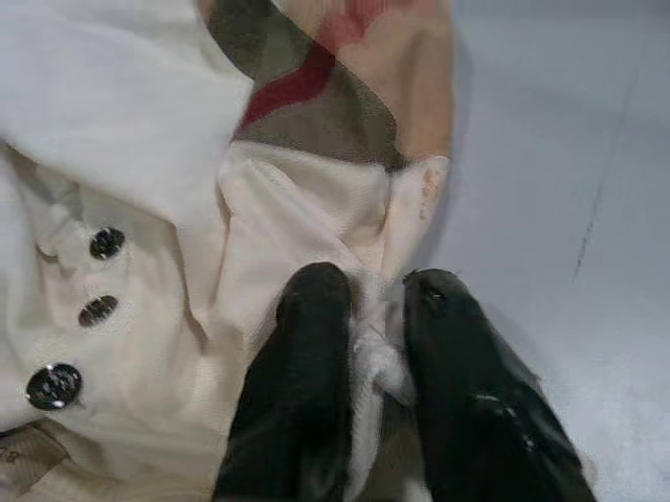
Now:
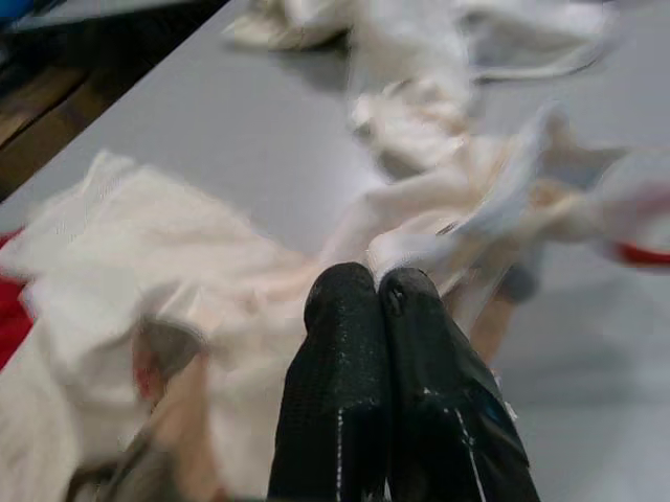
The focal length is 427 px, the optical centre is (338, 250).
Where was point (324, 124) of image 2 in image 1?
out of view
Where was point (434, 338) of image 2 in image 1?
on the gripper
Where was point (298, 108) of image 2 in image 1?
out of view
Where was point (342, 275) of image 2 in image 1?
on the gripper
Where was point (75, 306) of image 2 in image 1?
out of view
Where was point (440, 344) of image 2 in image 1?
on the gripper
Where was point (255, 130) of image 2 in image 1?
out of view
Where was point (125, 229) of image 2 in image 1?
out of view
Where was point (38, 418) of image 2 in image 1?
out of view
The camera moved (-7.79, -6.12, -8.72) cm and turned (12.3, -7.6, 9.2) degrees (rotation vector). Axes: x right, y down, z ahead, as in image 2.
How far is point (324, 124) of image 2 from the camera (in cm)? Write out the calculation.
Same point in image 1: out of view, so can't triangulate
Depth ~ 41.9 cm
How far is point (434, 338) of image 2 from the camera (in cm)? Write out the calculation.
Same point in image 1: it moves with the camera, so can't triangulate
Depth ~ 6.7 cm
